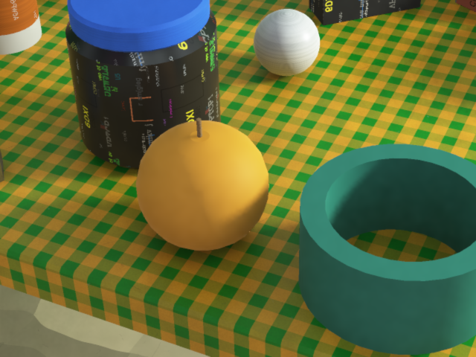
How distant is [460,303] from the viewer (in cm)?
45.0

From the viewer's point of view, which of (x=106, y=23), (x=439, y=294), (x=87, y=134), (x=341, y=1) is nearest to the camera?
(x=439, y=294)

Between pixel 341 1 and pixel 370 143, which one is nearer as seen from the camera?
pixel 370 143

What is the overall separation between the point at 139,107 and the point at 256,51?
0.122 m

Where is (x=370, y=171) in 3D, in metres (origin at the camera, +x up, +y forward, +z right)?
(0.004, 0.507, 0.067)

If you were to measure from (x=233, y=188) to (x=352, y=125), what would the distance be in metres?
0.147

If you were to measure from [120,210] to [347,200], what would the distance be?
0.421ft

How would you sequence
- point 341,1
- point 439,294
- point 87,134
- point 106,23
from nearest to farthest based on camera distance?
point 439,294 < point 106,23 < point 87,134 < point 341,1

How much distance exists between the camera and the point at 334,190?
495 mm

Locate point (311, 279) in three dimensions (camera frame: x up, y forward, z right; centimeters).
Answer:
(-4.8, 47.5, 3.5)

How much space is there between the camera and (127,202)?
0.558m

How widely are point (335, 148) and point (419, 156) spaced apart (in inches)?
3.69

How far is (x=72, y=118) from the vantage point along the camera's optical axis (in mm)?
623

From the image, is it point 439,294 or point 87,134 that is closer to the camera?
point 439,294

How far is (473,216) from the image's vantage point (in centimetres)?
49.3

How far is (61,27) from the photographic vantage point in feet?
2.333

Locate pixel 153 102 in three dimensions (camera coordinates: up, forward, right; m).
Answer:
(0.042, 0.545, -0.046)

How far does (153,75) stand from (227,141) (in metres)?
0.066

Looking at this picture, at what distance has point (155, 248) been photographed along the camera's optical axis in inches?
20.78

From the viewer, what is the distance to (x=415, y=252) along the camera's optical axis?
520mm

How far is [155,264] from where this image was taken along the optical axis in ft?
1.699

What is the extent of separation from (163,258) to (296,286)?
7.2 cm
